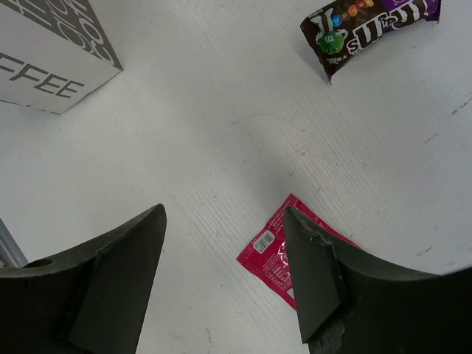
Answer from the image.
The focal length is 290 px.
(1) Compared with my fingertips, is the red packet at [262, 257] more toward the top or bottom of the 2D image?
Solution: bottom
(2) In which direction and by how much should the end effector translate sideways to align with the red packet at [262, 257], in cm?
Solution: right 3.3
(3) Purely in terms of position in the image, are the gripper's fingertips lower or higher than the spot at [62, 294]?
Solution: higher
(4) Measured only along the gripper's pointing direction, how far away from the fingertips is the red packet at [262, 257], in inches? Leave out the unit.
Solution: 1.7
